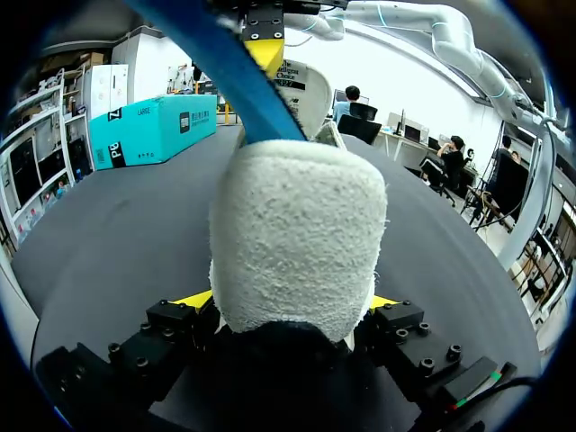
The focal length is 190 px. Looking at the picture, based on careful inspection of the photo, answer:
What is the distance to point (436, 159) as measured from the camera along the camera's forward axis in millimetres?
2484

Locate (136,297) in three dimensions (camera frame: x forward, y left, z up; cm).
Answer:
(10.9, 12.1, -6.2)

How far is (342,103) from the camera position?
1.761m

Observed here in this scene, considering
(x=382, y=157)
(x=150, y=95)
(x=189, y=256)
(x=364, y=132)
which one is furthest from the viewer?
(x=150, y=95)

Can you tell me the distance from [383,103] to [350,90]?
1.472 metres

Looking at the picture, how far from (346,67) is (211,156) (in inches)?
127.77

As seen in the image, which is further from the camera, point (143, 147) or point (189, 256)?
point (143, 147)

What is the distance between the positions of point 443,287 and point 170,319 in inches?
9.15

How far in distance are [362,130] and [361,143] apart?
1.122m

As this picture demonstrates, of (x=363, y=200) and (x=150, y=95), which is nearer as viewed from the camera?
(x=363, y=200)

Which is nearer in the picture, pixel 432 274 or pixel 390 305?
pixel 390 305

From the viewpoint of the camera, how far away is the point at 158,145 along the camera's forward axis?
32.5 centimetres

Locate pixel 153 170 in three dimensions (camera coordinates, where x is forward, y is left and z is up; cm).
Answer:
(31.6, 27.7, 10.4)

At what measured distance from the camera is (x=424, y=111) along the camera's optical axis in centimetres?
254.5

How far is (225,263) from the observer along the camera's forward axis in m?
0.054

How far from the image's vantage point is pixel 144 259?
0.142 meters

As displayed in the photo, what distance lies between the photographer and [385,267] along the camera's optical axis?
0.546 feet

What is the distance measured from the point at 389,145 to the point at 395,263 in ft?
10.742

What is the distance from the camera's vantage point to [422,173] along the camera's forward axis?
9.553 feet

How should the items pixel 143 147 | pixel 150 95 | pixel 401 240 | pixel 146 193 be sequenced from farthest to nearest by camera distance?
1. pixel 150 95
2. pixel 143 147
3. pixel 146 193
4. pixel 401 240

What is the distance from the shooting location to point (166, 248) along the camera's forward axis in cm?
15.9

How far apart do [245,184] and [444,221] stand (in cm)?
36.6

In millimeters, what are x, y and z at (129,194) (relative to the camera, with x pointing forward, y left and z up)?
(233, 260, 43)
